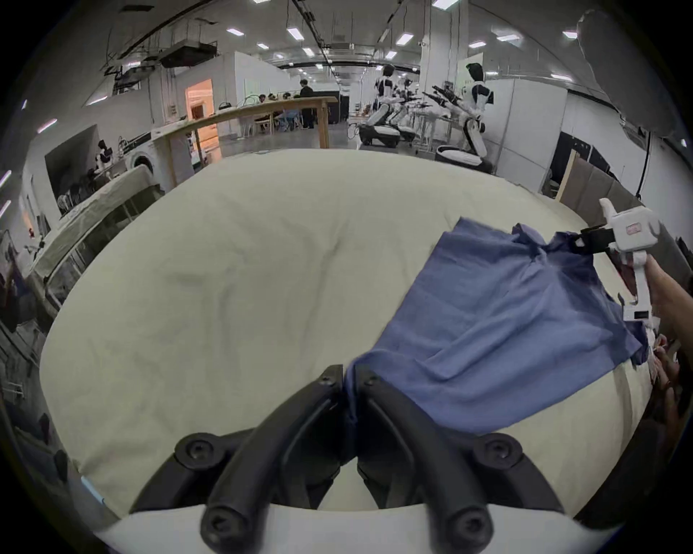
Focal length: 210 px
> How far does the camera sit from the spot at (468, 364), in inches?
5.9 inches.
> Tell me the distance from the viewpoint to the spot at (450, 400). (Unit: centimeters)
12.7 centimeters.
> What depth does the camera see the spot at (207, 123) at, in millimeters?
1113 millimeters.
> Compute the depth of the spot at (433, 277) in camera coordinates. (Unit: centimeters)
24.2 centimeters.
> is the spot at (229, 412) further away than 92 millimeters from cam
Yep.
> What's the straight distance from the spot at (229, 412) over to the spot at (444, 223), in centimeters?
42.2 centimeters.
